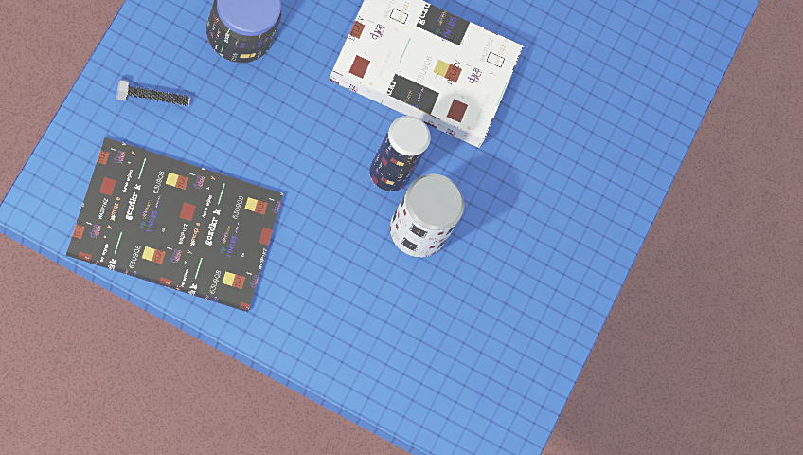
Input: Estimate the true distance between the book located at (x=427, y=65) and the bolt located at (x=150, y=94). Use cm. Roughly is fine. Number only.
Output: 36
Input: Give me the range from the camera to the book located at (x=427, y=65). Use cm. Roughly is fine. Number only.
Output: 322
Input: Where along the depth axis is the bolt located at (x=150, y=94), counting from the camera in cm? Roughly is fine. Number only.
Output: 314
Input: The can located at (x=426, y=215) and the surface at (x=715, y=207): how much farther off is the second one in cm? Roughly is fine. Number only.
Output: 96
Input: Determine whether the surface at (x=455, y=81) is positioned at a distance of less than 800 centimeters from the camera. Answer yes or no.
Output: yes
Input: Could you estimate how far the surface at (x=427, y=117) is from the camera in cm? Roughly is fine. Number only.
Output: 320
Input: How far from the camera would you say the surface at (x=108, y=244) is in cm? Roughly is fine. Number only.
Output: 306
